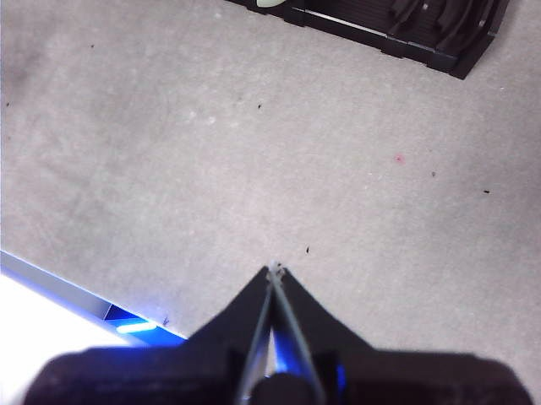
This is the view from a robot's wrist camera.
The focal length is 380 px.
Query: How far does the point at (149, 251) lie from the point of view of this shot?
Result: Its depth is about 0.407m.
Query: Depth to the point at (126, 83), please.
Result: Depth: 0.438m.
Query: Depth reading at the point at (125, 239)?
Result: The point at (125, 239) sits about 0.411m away.
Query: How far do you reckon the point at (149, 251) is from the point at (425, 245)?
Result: About 0.285m.
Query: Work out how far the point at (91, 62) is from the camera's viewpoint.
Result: 0.446m or so.
